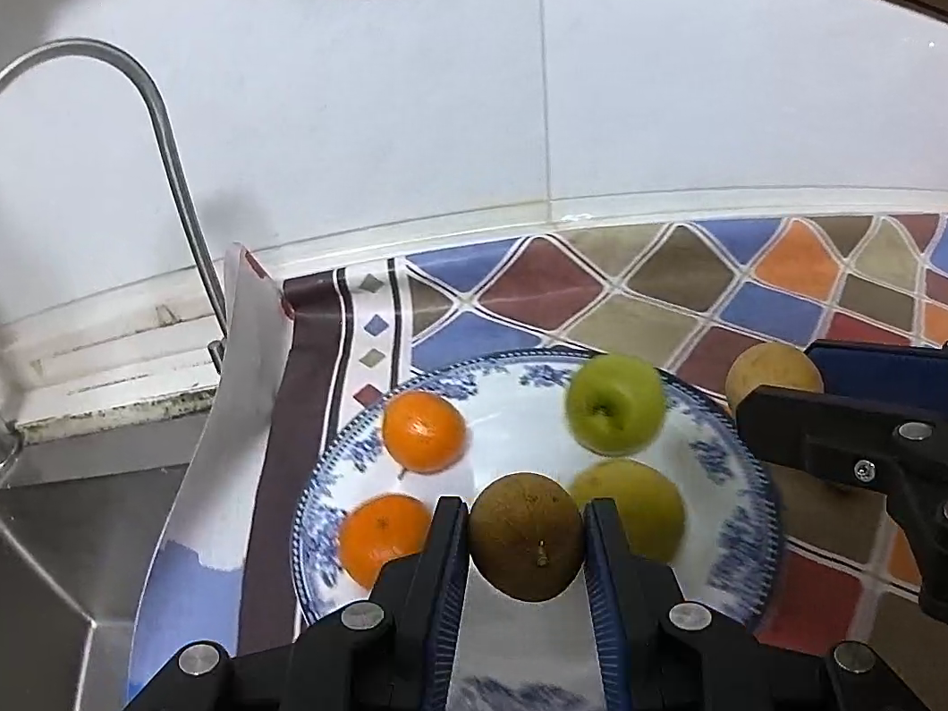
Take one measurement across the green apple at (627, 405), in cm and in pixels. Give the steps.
True size: about 4.7 cm
Edges: (565, 405), (665, 405)
Size in pixels = 665 - 565 = 100 px
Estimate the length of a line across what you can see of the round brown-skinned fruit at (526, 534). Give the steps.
True size: about 2.8 cm
Edges: (526, 473), (526, 601)
Size in pixels = 601 - 473 = 128 px
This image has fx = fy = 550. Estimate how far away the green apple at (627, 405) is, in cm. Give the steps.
Depth = focal length * true size / size in pixels = 550 * 4.7 / 100 = 25.9 cm
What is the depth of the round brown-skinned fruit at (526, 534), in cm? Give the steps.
Depth = focal length * true size / size in pixels = 550 * 2.8 / 128 = 12.0 cm
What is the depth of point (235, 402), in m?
0.267
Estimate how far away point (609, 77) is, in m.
0.339
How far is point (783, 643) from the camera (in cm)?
18.3
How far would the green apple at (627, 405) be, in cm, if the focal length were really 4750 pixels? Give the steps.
Depth = focal length * true size / size in pixels = 4750 * 4.7 / 100 = 223.2 cm
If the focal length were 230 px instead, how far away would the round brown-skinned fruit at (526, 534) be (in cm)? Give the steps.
Depth = focal length * true size / size in pixels = 230 * 2.8 / 128 = 5.0 cm
